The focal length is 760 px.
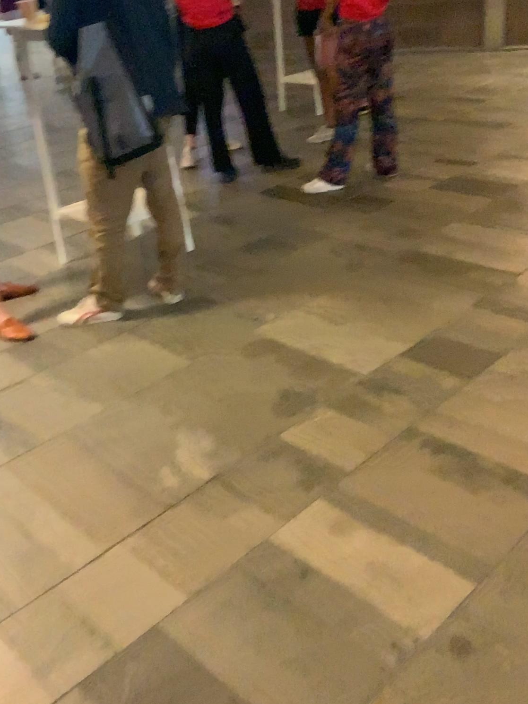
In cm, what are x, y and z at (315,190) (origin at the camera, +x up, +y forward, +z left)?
(96, 441, -31)

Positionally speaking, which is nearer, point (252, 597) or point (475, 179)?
point (252, 597)

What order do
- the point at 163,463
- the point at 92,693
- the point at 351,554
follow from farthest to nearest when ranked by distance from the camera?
1. the point at 163,463
2. the point at 351,554
3. the point at 92,693

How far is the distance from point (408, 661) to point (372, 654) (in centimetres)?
8

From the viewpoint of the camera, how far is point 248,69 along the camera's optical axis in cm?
474

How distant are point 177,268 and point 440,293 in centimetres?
122

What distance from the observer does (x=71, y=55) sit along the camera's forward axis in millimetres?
2823

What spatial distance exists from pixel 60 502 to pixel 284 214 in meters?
2.43

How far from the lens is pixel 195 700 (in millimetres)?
1615

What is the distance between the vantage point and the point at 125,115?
2770 millimetres

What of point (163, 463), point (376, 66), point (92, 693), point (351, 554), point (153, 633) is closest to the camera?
point (92, 693)

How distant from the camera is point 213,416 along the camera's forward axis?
254 cm

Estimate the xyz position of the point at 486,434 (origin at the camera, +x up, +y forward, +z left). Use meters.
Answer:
(-0.25, 2.28, -0.67)

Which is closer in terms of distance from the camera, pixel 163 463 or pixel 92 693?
pixel 92 693

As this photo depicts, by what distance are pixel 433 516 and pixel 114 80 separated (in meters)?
1.89

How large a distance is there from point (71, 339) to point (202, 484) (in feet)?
4.04

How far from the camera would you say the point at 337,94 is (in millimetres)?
4383

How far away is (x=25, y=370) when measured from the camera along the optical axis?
3018mm

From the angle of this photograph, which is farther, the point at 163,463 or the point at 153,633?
the point at 163,463

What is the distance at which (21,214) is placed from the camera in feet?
16.0

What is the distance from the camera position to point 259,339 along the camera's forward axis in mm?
2984

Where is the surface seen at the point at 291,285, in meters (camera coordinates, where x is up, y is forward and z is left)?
(0.30, 3.39, -0.12)

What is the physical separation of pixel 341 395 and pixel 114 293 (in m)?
1.22
